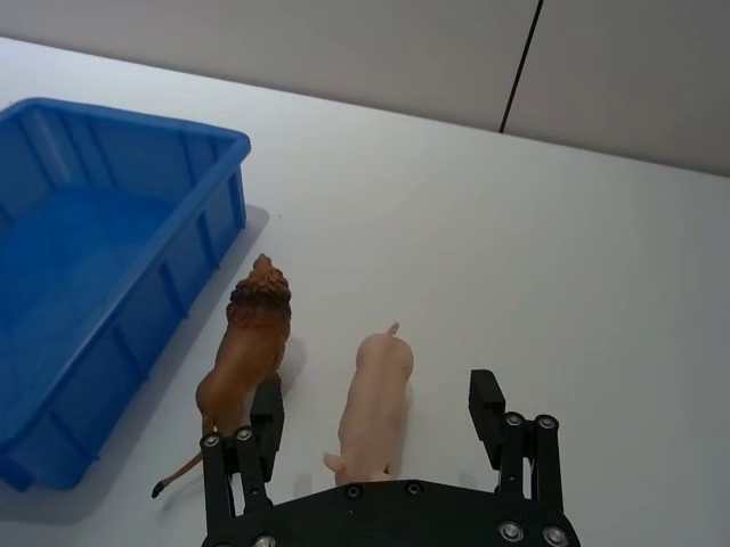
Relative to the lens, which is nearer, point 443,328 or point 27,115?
point 443,328

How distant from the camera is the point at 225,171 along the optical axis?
28.7cm

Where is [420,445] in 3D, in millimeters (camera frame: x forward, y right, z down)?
(243, 31, 93)

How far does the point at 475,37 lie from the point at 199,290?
1.190 ft

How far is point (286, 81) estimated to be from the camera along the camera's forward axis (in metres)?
0.530

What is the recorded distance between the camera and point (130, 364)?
9.29 inches

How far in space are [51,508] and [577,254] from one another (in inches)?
14.92

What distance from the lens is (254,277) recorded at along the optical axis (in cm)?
22.8

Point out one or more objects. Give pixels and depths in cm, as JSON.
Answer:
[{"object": "lion", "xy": [245, 341], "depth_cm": 21.9}, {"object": "pink doll", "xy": [376, 400], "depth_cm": 21.3}]

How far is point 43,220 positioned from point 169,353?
0.168 meters

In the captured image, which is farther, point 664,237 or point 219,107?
point 219,107

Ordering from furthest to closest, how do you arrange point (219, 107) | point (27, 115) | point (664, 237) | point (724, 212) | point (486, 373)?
point (219, 107)
point (724, 212)
point (664, 237)
point (27, 115)
point (486, 373)

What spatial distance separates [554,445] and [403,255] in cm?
22.1

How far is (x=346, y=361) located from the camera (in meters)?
0.278

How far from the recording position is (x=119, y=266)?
1.033 feet

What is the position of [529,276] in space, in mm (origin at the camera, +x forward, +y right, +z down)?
(345, 128, 2)

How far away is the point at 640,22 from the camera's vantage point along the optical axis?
39.9cm

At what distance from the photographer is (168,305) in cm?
26.3
